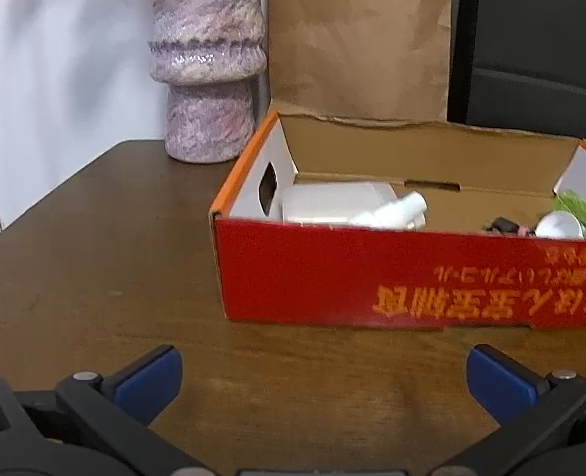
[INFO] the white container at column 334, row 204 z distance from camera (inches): 12.3
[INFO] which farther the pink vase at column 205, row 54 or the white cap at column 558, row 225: pink vase
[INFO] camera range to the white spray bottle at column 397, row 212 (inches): 10.8
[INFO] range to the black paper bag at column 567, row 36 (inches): 14.1
